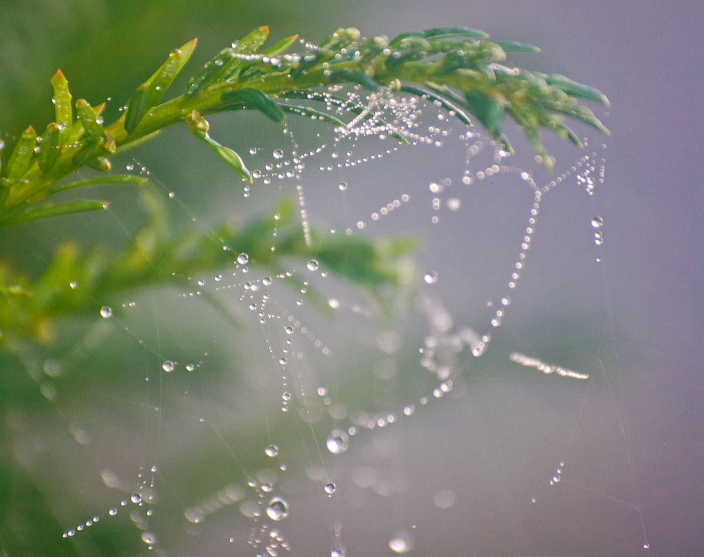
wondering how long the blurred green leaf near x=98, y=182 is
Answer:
1.8 cm
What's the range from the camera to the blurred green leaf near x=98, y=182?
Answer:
9.6 cm
